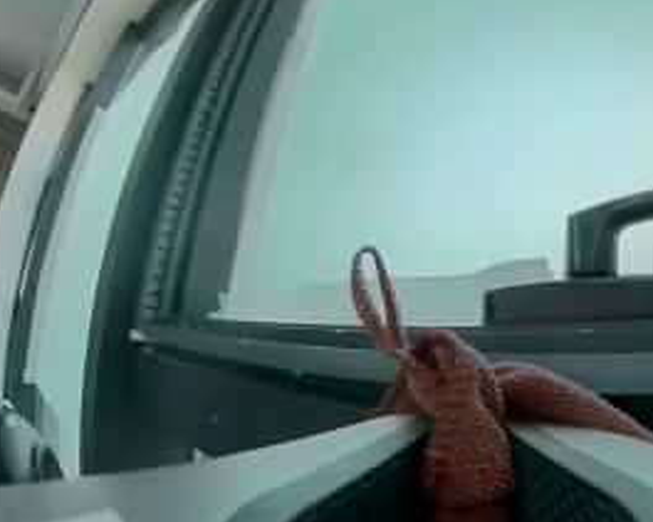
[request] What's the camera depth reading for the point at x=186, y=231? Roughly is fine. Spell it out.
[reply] four hundred twenty-nine millimetres
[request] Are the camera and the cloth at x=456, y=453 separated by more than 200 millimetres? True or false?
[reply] false
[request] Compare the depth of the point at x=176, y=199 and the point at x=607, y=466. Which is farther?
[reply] the point at x=176, y=199
